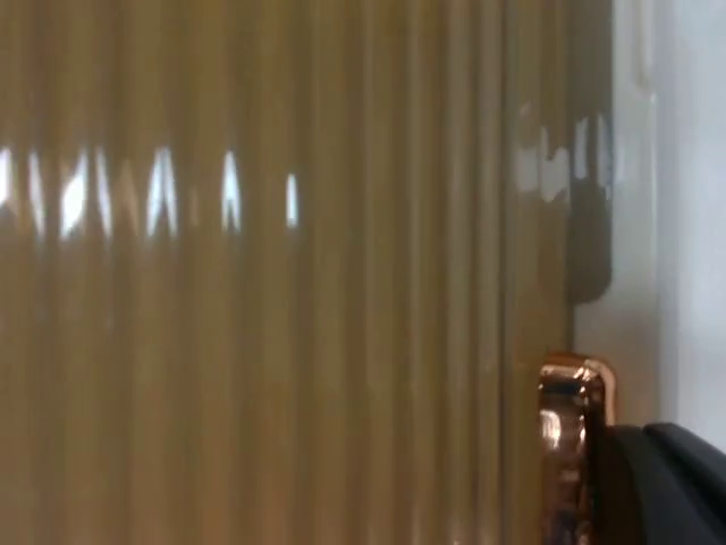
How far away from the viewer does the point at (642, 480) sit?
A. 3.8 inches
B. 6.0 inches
A. 3.8 inches

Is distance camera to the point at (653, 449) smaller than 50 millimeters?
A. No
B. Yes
A. No

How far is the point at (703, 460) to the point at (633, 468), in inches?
0.5 inches

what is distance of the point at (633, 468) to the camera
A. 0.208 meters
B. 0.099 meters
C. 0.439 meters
B. 0.099 meters

